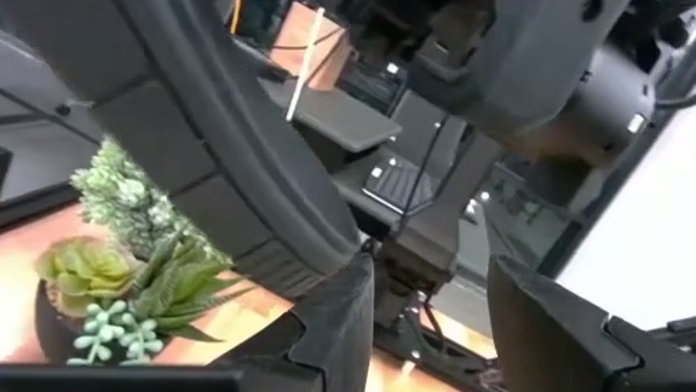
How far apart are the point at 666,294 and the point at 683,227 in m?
0.416

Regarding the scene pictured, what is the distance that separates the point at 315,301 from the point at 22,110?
311.3cm

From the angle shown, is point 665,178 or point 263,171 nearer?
point 263,171

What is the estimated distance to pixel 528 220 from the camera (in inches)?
133.92

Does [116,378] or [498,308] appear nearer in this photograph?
[116,378]

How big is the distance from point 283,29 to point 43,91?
251.1 centimetres

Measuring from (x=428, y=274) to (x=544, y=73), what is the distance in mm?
438

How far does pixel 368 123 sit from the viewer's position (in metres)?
1.127

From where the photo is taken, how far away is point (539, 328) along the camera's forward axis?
7.3 centimetres

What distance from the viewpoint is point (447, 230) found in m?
0.523

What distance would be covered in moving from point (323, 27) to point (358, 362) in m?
0.996

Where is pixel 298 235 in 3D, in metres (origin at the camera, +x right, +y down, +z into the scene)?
(-0.013, 0.011, 0.123)

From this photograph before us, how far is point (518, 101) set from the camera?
109 millimetres

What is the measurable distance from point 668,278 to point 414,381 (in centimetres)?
281.3

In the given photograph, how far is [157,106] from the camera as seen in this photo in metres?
0.095

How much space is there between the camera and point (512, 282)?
0.285 ft

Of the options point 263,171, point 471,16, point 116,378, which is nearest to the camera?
point 116,378

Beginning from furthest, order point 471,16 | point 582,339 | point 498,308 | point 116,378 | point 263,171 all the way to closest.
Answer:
point 471,16, point 263,171, point 498,308, point 582,339, point 116,378

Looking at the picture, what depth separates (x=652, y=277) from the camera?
8.901 ft

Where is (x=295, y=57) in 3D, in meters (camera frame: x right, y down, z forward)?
(-0.111, -0.299, 1.006)

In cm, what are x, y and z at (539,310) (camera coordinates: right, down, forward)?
(3.2, 1.9, 7.5)

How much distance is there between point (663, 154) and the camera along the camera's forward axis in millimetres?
2789

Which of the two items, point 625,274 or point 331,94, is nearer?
point 331,94
